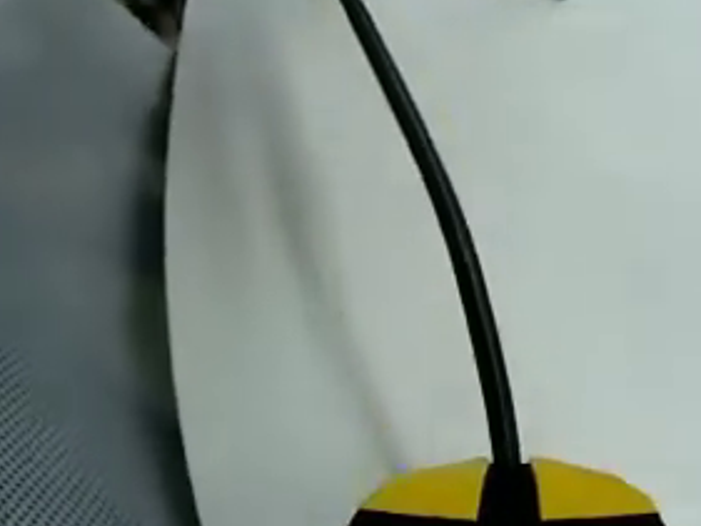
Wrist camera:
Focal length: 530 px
Measured from the camera, point (230, 118) is 348 millimetres away.
Looking at point (318, 78) and point (697, 208), the camera sits closer to point (697, 208).
The distance of point (41, 305) from point (480, 160) is about 242 millimetres.
Weighing point (440, 48) against point (348, 407) for camera distance, the nearer is point (348, 407).
From the viewpoint of this photo, point (41, 305) is 227 millimetres away.
From the look of it, point (480, 160) is 277 millimetres from the camera.
